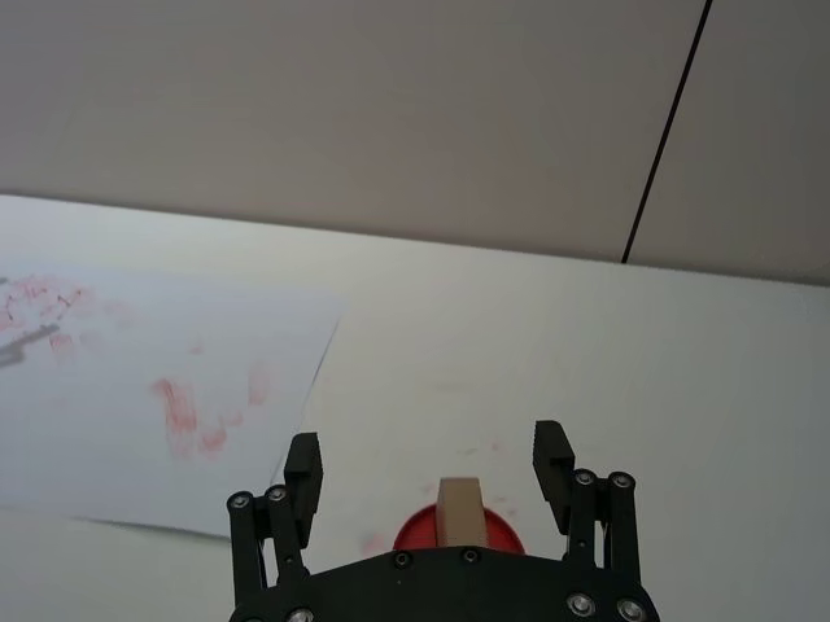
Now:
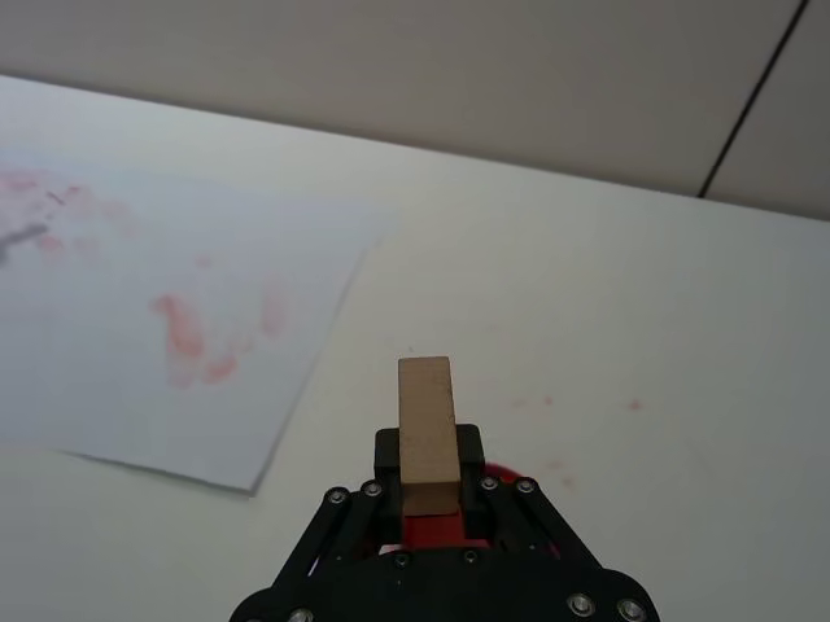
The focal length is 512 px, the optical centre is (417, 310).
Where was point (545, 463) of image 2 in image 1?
[496, 498]
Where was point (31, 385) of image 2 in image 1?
[48, 465]
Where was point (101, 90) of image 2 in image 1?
[99, 202]
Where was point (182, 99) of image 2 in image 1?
[170, 206]
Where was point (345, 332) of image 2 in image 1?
[319, 401]
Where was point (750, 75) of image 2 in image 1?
[644, 166]
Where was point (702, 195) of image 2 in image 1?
[624, 260]
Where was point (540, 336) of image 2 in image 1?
[484, 393]
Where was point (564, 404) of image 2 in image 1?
[506, 449]
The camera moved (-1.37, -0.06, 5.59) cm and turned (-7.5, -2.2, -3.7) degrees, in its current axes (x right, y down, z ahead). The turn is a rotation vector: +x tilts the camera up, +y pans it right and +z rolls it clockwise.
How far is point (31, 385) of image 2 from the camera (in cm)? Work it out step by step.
In image 1: (48, 465)
Lens distortion: small
Corrected for the turn = (48, 465) rotated by (7.5, 2.2, 3.7) degrees = (80, 369)
Parallax in x = 80 − 31 = 49 px
Pixels from centre = 80 − 417 = -337 px
Depth = (focal length × move right − pixels from centre × move ahead) ÷ parallax = (512 × (-1.37) − (-337) × 5.59) ÷ 49 = (-701.44 − (-1883.83)) ÷ 49 = 1182.39 ÷ 49 = 24.1 cm
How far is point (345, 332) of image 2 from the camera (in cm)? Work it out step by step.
In image 1: (319, 401)
Lens distortion: small
Corrected for the turn = (319, 401) rotated by (7.5, 2.2, 3.7) degrees = (337, 327)
Parallax in x = 337 − 345 = -8 px, too small to triangulate
Depth by eye ≈ 28.1 cm
